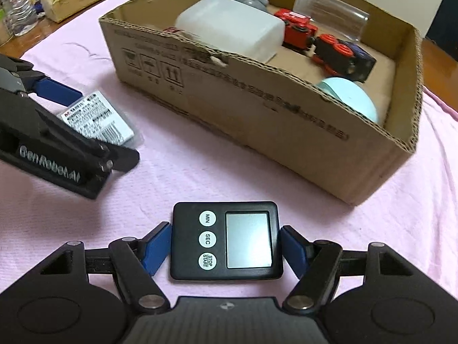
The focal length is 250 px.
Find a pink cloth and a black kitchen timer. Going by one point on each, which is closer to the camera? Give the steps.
Pink cloth: pixel (201, 175), depth ≈ 18.2 cm
Black kitchen timer: pixel (226, 240), depth ≈ 14.2 cm
Depths: 14.2 < 18.2
Closer to the camera: black kitchen timer
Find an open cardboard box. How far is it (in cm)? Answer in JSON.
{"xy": [269, 107], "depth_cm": 14.3}
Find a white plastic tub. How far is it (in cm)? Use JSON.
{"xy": [231, 26], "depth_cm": 18.8}
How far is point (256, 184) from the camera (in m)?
0.180
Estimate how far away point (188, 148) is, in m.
0.193
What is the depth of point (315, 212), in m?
0.169
